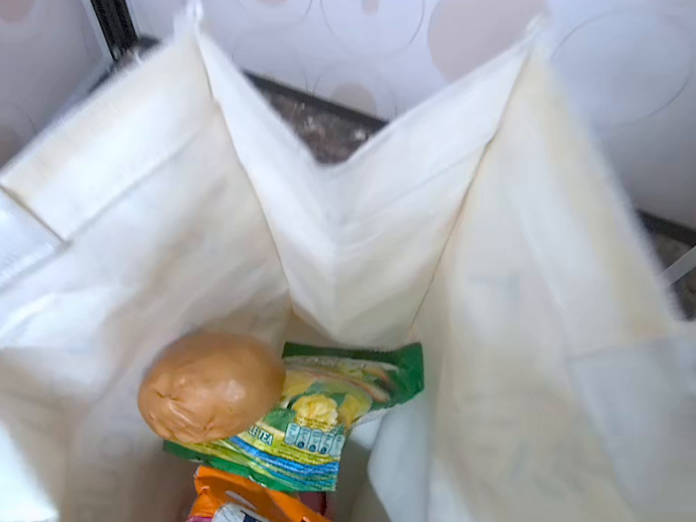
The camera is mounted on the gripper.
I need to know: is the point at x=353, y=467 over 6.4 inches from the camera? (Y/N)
Y

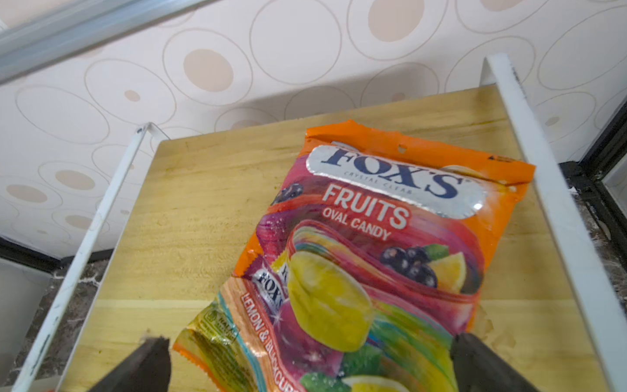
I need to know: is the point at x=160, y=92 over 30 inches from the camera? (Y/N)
N

